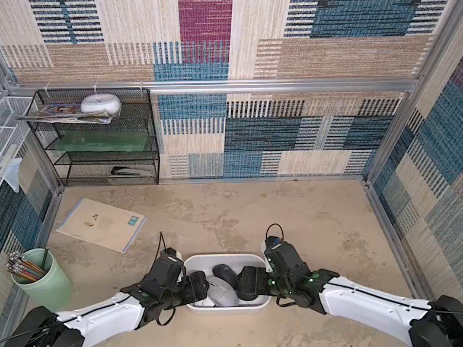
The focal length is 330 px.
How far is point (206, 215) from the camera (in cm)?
113.2
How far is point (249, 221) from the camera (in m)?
1.12
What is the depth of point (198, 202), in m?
1.17
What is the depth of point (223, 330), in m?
0.88
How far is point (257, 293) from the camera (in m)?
0.79
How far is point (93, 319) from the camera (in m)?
0.52
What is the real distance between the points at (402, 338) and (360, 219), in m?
0.70
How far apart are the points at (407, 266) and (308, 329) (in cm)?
43.3
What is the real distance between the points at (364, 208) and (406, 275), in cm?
26.2
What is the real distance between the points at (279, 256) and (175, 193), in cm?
58.3
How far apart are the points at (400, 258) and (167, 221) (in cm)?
77.1
